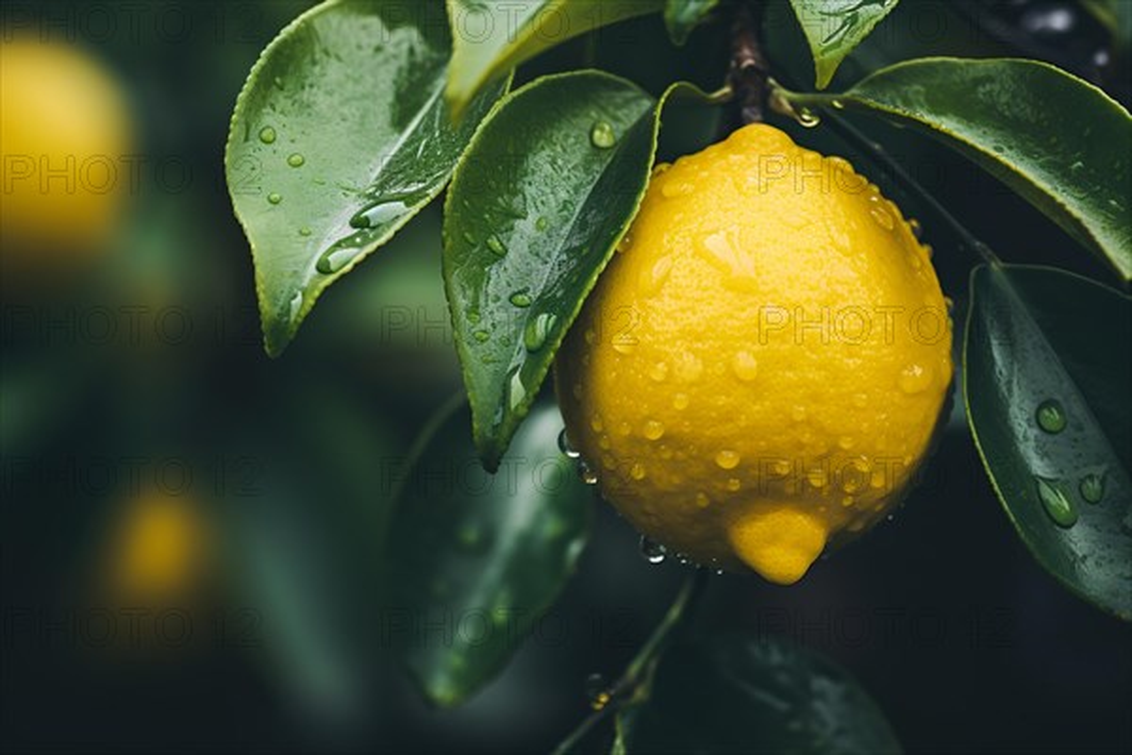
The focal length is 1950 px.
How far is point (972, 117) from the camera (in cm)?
31.0
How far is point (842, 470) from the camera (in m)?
0.30
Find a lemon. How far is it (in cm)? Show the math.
Position in the image: (759, 359)
Opposite edges: (714, 567), (800, 148)
Size in the image = √((800 − 714)² + (567 − 148)²) = 428 px
Real size ≈ 6.6 cm
Distance from the camera = focal length × real size / size in the image = 1950 × 6.6 / 428 = 30.1 cm
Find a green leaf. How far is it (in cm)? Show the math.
Position in the image: (538, 231)
Opposite edges: (482, 457), (595, 72)
Size in the image = √((595 − 482)² + (457 − 72)²) = 401 px
Real size ≈ 6.3 cm
Distance from the camera = focal length × real size / size in the image = 1950 × 6.3 / 401 = 30.6 cm
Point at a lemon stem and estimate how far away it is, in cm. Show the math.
Position in the image: (887, 167)
Opposite edges: (772, 82), (1000, 263)
Size in the image = √((1000 − 772)² + (263 − 82)²) = 291 px
Real size ≈ 5.2 cm
Distance from the camera = focal length × real size / size in the image = 1950 × 5.2 / 291 = 34.8 cm
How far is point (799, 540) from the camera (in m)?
0.30
